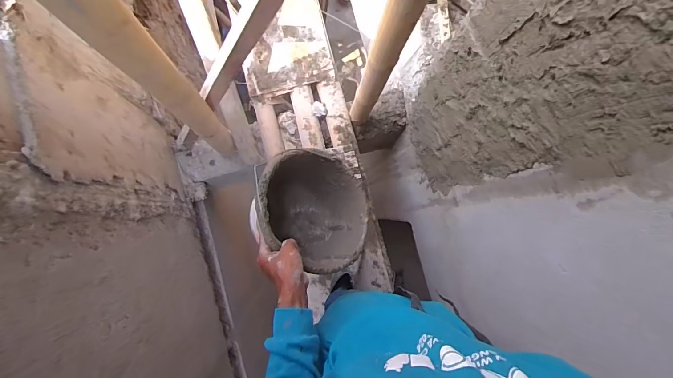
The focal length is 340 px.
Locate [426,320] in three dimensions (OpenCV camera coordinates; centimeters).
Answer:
(13.4, 19.7, 51.5)

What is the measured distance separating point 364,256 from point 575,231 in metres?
0.747

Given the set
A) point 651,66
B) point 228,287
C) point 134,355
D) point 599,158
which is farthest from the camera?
point 228,287

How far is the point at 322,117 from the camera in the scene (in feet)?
4.720

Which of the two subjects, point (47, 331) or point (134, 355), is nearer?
point (47, 331)

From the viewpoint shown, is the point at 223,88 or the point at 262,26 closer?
the point at 262,26

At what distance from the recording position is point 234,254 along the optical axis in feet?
5.315

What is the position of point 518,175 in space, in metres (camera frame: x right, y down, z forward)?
(0.455, -0.034, 0.861)

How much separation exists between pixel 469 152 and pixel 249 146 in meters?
0.827

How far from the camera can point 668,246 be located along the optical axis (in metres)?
0.556

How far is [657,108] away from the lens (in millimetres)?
509

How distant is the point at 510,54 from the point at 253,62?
0.991 metres

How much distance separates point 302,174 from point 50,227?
46.9cm

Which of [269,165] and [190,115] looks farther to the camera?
[190,115]

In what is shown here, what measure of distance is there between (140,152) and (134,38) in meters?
0.630

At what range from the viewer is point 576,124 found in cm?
65.3

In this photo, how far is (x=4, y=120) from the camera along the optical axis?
22.75 inches

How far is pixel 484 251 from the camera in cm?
113.2

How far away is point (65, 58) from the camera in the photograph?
82.1 cm

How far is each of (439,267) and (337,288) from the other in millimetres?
628

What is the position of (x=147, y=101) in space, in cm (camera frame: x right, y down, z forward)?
(-67.2, -31.2, 123.0)

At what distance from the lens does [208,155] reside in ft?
4.512

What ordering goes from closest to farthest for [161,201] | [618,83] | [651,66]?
[651,66]
[618,83]
[161,201]
